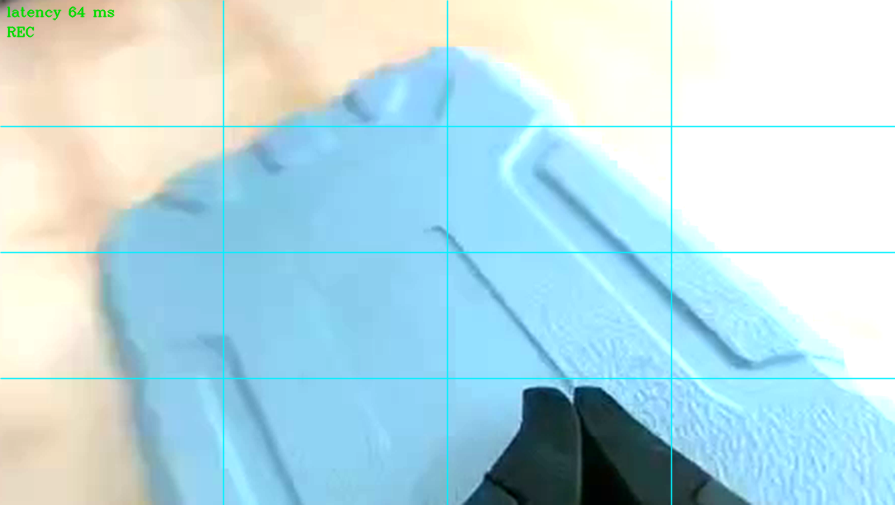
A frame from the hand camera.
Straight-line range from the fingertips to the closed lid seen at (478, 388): 0.9 inches.
